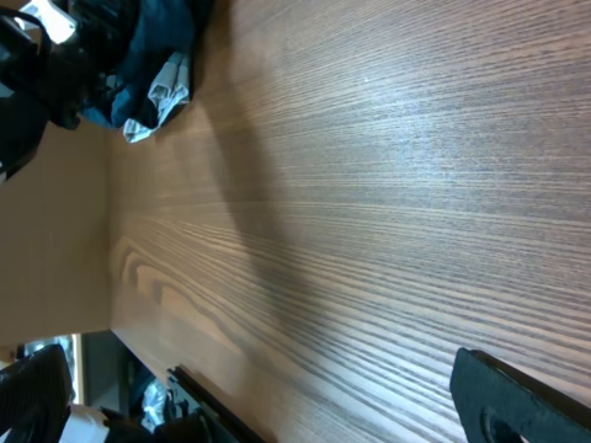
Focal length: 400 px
What's the straight distance from the point at x=217, y=293 over to the point at x=213, y=337, in mm? Answer: 64
From where this photo was taken, how far away is the point at x=221, y=106, in mm? Answer: 481
Which sits further from the lens, the point at x=337, y=26 or the point at x=217, y=293? Answer: point at x=217, y=293
Checking: how far is the point at x=414, y=343 from my camera right now, in mm? Answer: 291
